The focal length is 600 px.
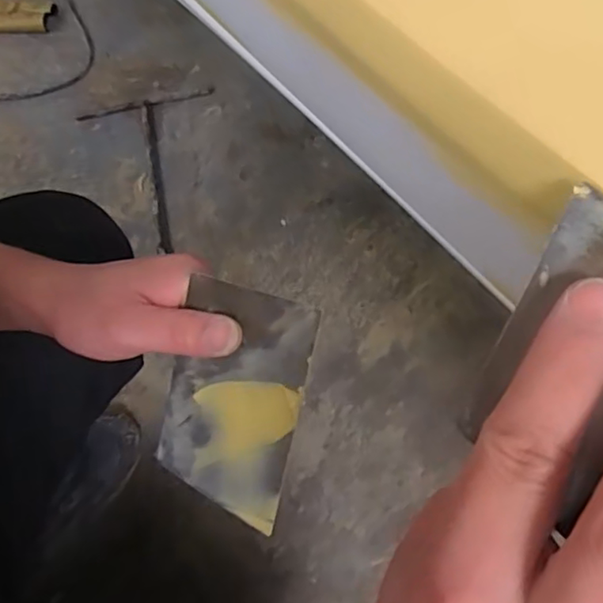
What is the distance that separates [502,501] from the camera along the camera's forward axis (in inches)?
5.76

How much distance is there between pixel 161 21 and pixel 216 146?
27.9 centimetres

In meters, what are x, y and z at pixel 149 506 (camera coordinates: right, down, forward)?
(-0.169, 0.229, 0.713)

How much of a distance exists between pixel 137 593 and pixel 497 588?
0.624 m

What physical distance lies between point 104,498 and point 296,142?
0.511m

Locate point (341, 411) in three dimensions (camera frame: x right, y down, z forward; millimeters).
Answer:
(49, 130, 734)

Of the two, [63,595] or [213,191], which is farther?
[213,191]

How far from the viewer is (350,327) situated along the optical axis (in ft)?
2.523

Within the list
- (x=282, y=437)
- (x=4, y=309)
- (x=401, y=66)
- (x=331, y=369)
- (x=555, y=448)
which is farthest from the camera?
(x=331, y=369)

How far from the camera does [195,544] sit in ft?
2.279

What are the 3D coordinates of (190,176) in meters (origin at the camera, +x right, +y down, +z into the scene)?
(-0.161, -0.183, 0.881)

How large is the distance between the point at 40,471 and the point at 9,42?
0.743 meters

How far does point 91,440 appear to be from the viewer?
0.692m

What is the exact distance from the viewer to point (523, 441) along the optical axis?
0.146 metres

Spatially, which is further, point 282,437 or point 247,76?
point 247,76

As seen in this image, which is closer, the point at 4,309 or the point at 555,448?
the point at 555,448

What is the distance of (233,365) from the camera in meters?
0.330

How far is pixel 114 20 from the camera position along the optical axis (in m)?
1.002

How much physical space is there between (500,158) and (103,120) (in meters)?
0.852

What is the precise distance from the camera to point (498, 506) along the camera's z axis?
0.146 metres

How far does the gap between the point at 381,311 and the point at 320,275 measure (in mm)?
93

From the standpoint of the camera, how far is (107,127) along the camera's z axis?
910 millimetres

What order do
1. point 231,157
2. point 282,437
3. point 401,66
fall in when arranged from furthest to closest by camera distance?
point 231,157, point 282,437, point 401,66
